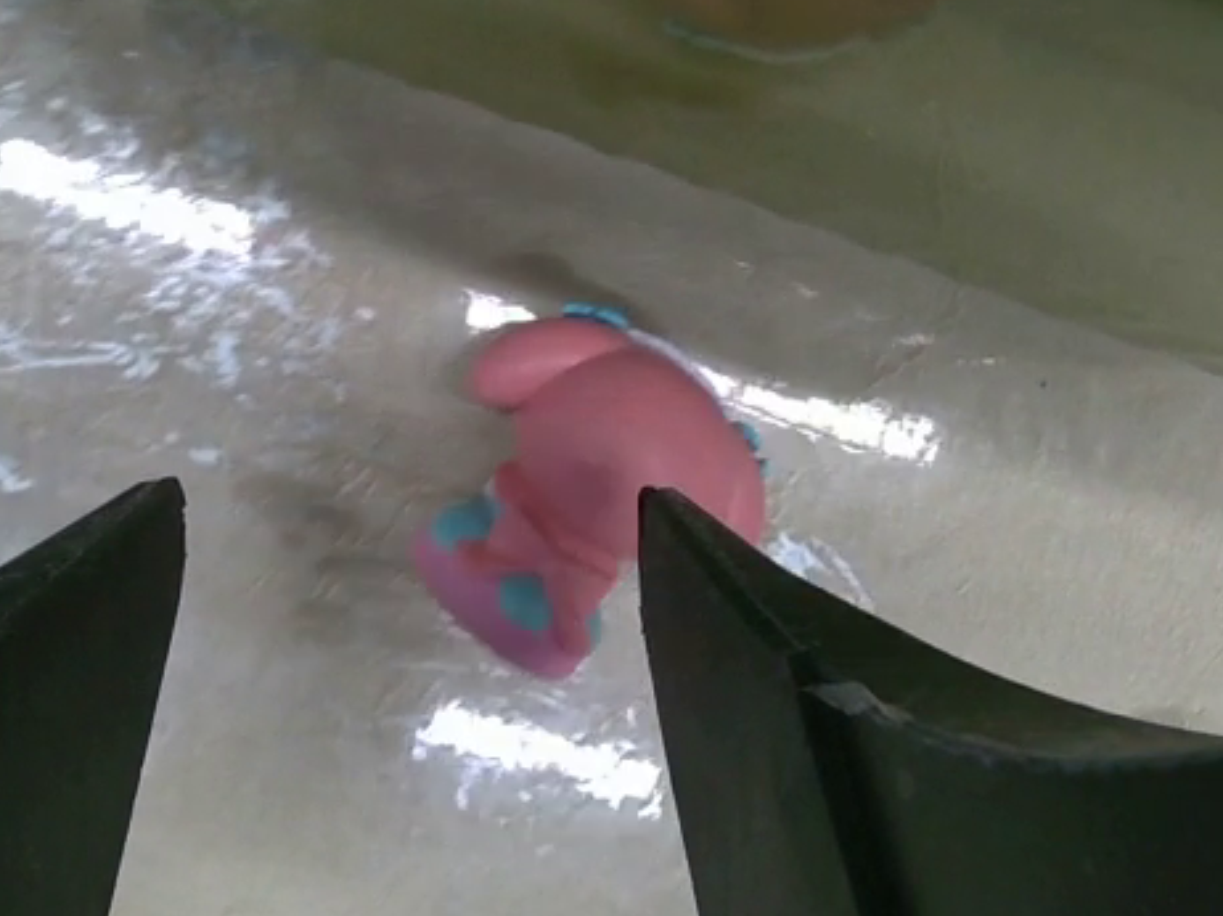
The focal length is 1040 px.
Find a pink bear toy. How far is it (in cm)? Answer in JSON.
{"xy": [615, 419], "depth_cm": 16.9}
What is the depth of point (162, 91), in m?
0.196
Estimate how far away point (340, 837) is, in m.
0.200
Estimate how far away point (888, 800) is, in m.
0.064
